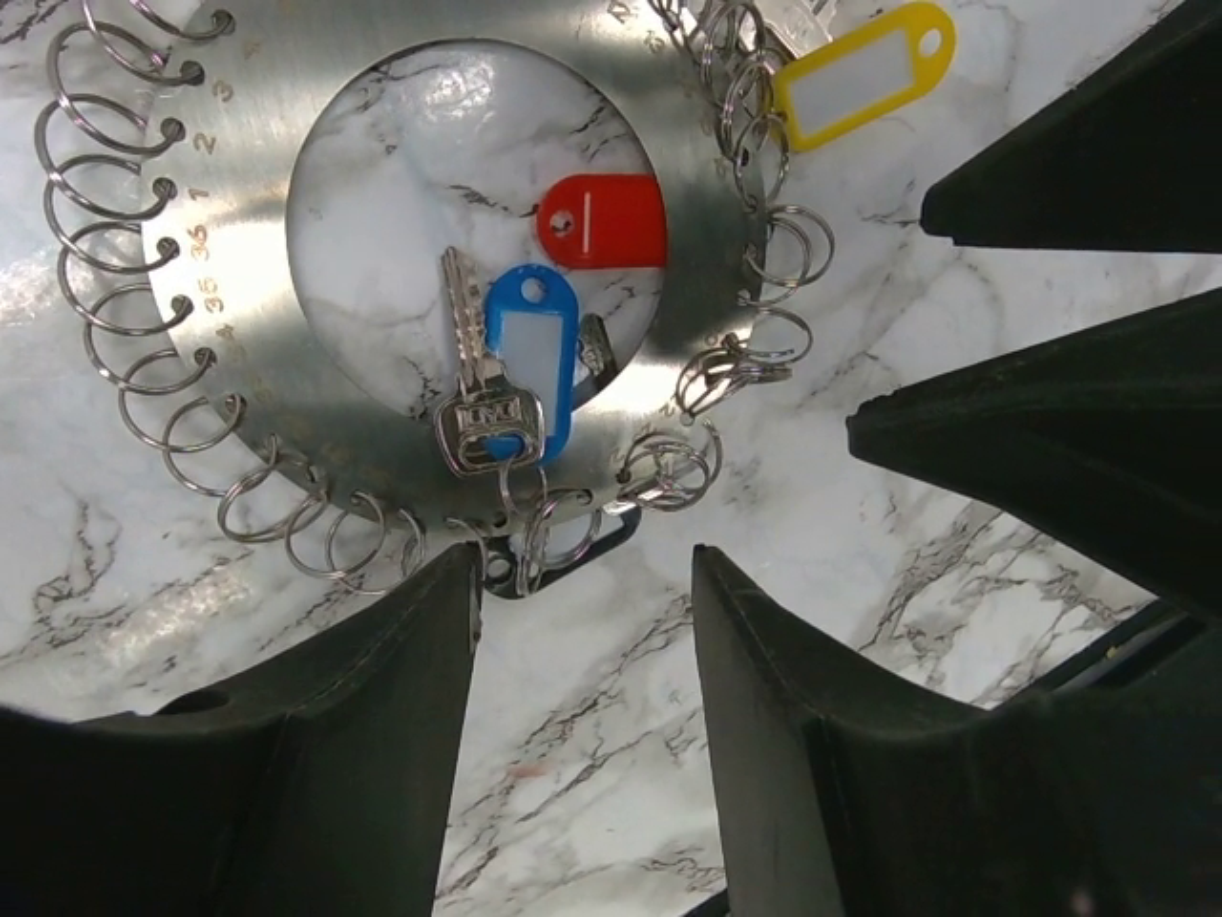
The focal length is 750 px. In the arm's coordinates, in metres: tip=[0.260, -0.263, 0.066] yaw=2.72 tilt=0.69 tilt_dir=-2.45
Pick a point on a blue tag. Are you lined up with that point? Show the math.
Blue tag: at (531, 306)
Going straight down, the gripper lands at: (526, 494)
Gap right in the image ≈ 0.002 m
Gap up in the image ≈ 0.047 m
Image right, in the arm's axes = (cos(yaw), sin(yaw)) = (cos(2.72), sin(2.72)) = (-0.912, 0.409)
Image up, in the arm's axes = (-sin(yaw), cos(yaw)) = (-0.409, -0.912)
Move = gap right × image right + gap up × image up = 0.002 × (-0.912, 0.409) + 0.047 × (-0.409, -0.912) = (-0.021, -0.042) m
Target = tip + move = (0.260, -0.263) + (-0.021, -0.042) = (0.239, -0.305) m
Length of the move = √((-0.021)² + (-0.042)²) = 0.047 m
Lined up (within 0.02 m)? 0.047 ≥ 0.02, so no
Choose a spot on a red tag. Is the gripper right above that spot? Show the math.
Red tag: at (600, 220)
Going straight down, the gripper lands at: (526, 494)
Gap right in the image ≈ 0.019 m
Gap up in the image ≈ 0.067 m
Image right, in the arm's axes = (cos(yaw), sin(yaw)) = (cos(2.72), sin(2.72)) = (-0.912, 0.409)
Image up, in the arm's axes = (-sin(yaw), cos(yaw)) = (-0.409, -0.912)
Move = gap right × image right + gap up × image up = 0.019 × (-0.912, 0.409) + 0.067 × (-0.409, -0.912) = (-0.045, -0.053) m
Target = tip + move = (0.260, -0.263) + (-0.045, -0.053) = (0.215, -0.316) m
Length of the move = √((-0.045)² + (-0.053)²) = 0.070 m
Lined up (within 0.02 m)? 0.070 ≥ 0.02, so no
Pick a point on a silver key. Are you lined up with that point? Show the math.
Silver key: at (489, 409)
Going straight down, the gripper lands at: (526, 494)
Gap right in the image ≈ -0.009 m
Gap up in the image ≈ 0.023 m
Image right, in the arm's axes = (cos(yaw), sin(yaw)) = (cos(2.72), sin(2.72)) = (-0.912, 0.409)
Image up, in the arm's axes = (-sin(yaw), cos(yaw)) = (-0.409, -0.912)
Move = gap right × image right + gap up × image up = -0.009 × (-0.912, 0.409) + 0.023 × (-0.409, -0.912) = (-0.001, -0.025) m
Target = tip + move = (0.260, -0.263) + (-0.001, -0.025) = (0.259, -0.288) m
Length of the move = √((-0.001)² + (-0.025)²) = 0.025 m
Lined up (within 0.02 m)? 0.025 ≥ 0.02, so no
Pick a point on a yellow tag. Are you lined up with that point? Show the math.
Yellow tag: at (892, 62)
Going straight down, the gripper lands at: (526, 494)
Gap right in the image ≈ 0.092 m
Gap up in the image ≈ 0.105 m
Image right, in the arm's axes = (cos(yaw), sin(yaw)) = (cos(2.72), sin(2.72)) = (-0.912, 0.409)
Image up, in the arm's axes = (-sin(yaw), cos(yaw)) = (-0.409, -0.912)
Move = gap right × image right + gap up × image up = 0.092 × (-0.912, 0.409) + 0.105 × (-0.409, -0.912) = (-0.127, -0.058) m
Target = tip + move = (0.260, -0.263) + (-0.127, -0.058) = (0.133, -0.321) m
Length of the move = √((-0.127)² + (-0.058)²) = 0.140 m
Lined up (within 0.02 m)? 0.140 ≥ 0.02, so no
